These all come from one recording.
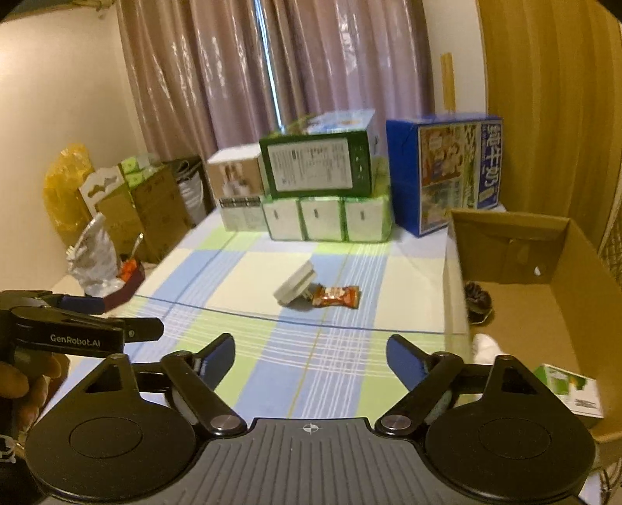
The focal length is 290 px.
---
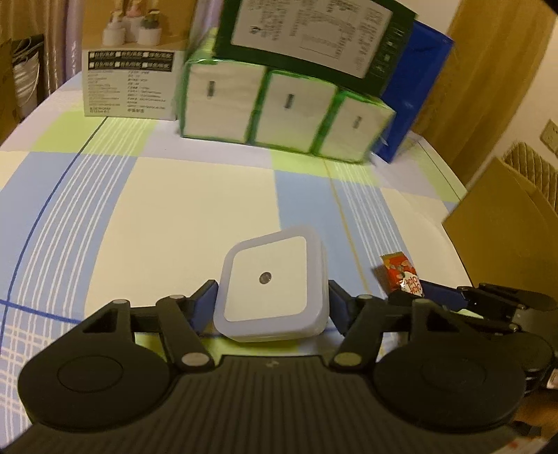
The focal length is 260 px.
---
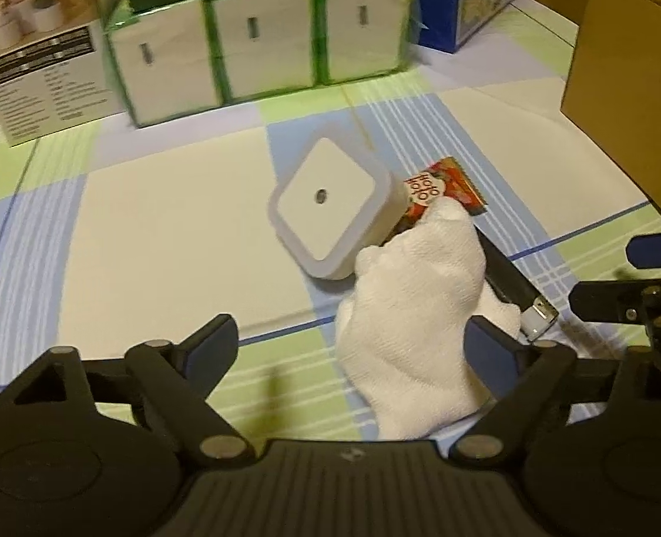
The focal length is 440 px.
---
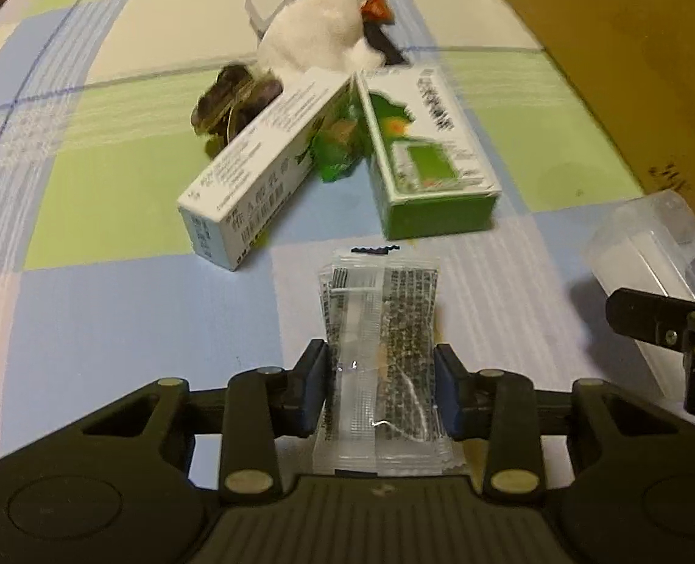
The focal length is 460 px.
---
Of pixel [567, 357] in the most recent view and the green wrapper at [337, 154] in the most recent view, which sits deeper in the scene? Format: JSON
{"value": "green wrapper at [337, 154] in the most recent view"}
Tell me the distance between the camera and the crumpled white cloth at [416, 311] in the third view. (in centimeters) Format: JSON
{"value_cm": 17}
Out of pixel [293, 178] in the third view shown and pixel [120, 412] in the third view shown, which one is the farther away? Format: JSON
{"value": "pixel [293, 178] in the third view shown"}
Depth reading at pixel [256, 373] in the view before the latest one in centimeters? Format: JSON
{"value_cm": 20}
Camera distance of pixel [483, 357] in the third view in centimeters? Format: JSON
{"value_cm": 13}
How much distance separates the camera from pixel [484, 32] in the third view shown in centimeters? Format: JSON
{"value_cm": 43}
